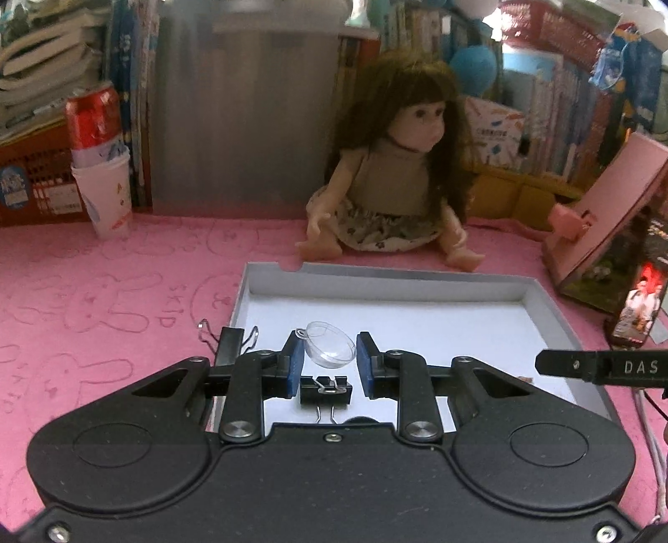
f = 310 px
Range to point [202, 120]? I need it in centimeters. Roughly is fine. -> 34
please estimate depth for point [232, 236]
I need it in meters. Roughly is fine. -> 0.34
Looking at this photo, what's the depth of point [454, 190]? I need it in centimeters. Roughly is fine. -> 35
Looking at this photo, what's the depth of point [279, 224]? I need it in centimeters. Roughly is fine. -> 38
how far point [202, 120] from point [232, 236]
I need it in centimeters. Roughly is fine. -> 15
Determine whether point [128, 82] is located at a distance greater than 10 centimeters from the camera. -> Yes
